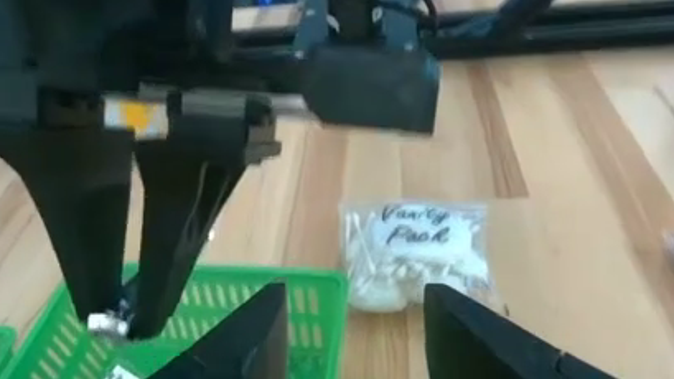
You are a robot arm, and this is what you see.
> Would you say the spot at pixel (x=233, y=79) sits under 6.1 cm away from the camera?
no
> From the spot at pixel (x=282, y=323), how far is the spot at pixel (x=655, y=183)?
36.5 cm
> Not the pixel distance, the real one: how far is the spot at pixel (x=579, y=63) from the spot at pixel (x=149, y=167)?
47.4 cm
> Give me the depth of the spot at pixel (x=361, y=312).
31.1 cm
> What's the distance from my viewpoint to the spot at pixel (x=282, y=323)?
9.0 cm
